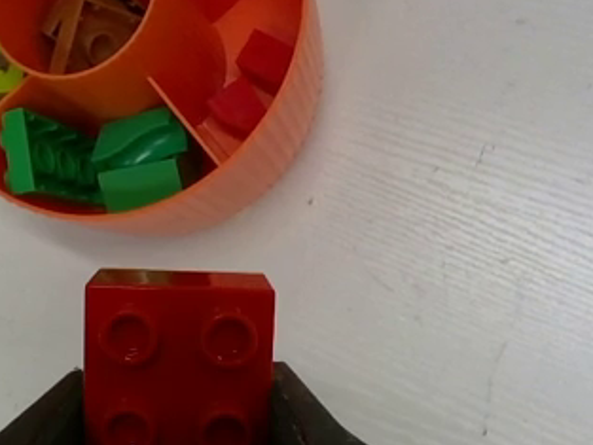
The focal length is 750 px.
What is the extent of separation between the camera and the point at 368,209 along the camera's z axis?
33.8 cm

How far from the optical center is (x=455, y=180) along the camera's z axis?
0.335m

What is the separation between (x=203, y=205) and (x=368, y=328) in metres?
0.102

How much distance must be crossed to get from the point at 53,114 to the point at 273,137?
0.284ft

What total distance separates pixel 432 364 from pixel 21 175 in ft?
0.612

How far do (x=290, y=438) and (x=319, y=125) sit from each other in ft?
0.836

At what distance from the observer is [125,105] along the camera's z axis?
0.268 meters

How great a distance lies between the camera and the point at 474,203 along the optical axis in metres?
0.333

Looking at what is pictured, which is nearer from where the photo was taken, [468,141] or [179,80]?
[179,80]

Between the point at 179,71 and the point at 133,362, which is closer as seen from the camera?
the point at 133,362

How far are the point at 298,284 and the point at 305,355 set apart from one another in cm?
3.1

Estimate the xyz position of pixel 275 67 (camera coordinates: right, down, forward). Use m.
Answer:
(-0.009, -0.061, 0.306)

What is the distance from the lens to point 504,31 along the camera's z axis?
340 millimetres

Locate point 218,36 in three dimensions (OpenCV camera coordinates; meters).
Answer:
(-0.034, -0.078, 0.323)

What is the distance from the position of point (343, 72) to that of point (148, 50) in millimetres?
124

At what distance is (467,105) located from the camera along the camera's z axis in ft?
1.110

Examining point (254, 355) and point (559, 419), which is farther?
point (559, 419)

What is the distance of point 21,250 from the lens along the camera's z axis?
358 mm

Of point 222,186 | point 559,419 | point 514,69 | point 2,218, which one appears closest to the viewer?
point 222,186

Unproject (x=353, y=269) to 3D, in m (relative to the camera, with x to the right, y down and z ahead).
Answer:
(0.024, 0.021, 0.336)

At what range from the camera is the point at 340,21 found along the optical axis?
351mm

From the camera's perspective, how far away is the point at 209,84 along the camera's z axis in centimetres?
30.4

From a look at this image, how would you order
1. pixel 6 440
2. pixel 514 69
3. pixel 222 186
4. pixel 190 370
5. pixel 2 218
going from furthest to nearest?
pixel 2 218 → pixel 514 69 → pixel 222 186 → pixel 190 370 → pixel 6 440
